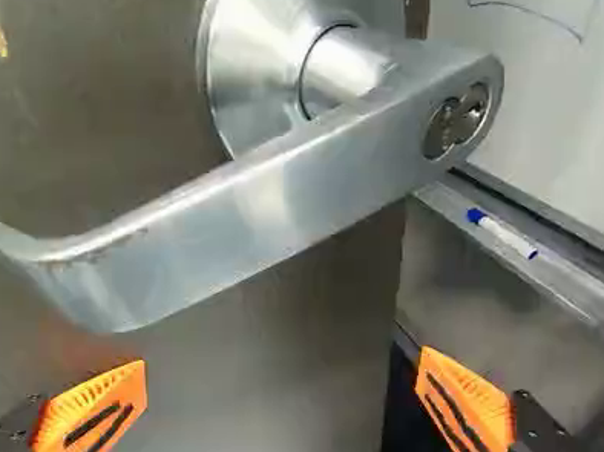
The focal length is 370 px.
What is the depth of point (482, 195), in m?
0.58
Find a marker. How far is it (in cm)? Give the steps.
Pixel: (512, 239)
Opposite edges: (467, 210), (535, 255)
Apparent span = sqrt((535 - 467)^2 + (255 - 210)^2) = 82 px
Actual span: about 12.0 cm
Depth = focal length * actual span / apparent span = 370 * 12.0 / 82 = 54.1 cm
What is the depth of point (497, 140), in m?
0.54
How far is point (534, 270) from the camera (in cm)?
47.4
